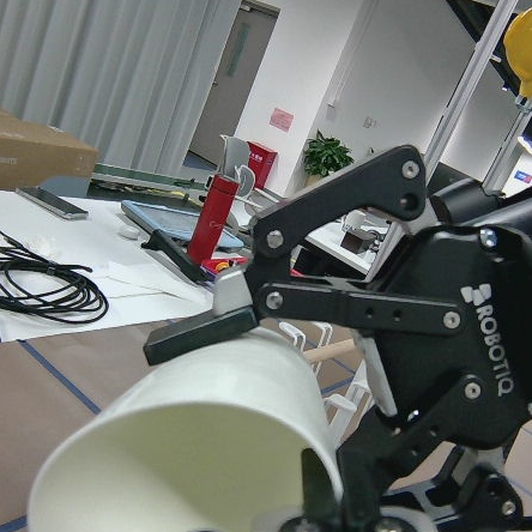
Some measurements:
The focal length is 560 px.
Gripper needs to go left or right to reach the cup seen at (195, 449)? Left.
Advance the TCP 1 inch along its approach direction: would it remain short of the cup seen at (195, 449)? Yes.
